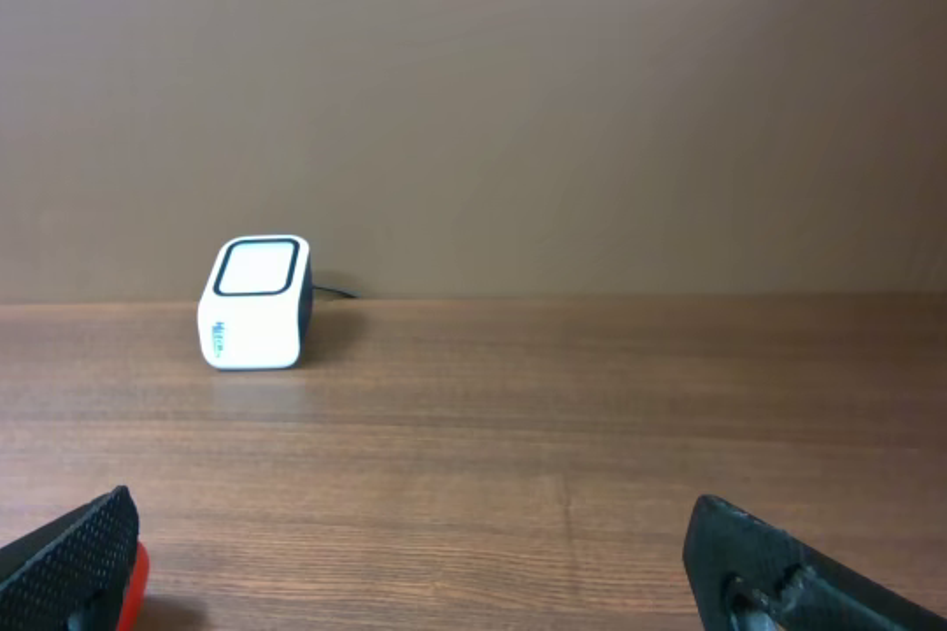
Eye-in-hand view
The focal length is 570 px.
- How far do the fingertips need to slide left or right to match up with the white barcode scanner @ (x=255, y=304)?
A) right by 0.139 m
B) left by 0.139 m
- B
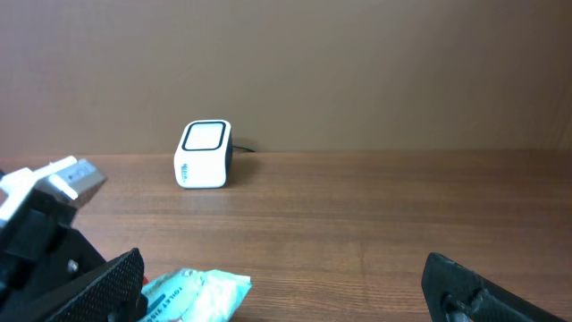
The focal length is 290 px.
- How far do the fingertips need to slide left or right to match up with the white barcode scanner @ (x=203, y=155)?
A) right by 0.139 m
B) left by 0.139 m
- B
